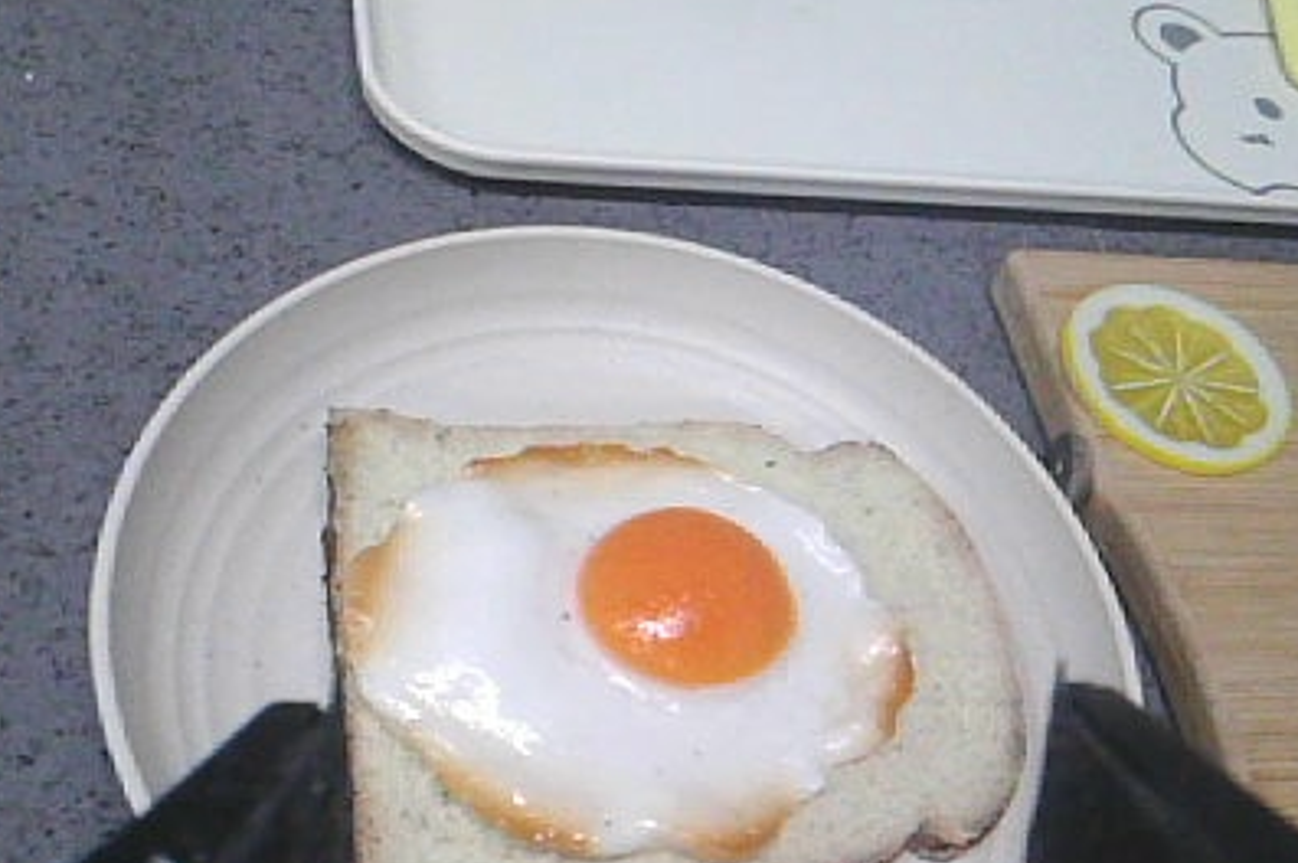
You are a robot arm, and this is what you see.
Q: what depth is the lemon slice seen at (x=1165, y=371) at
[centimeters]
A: About 39.3cm from the camera.
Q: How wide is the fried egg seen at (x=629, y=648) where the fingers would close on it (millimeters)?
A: It's about 89mm across.
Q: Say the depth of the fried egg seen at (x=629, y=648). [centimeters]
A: Roughly 29.4cm from the viewpoint.
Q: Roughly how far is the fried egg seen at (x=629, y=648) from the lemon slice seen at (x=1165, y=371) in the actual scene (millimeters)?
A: Around 170mm, point to point.
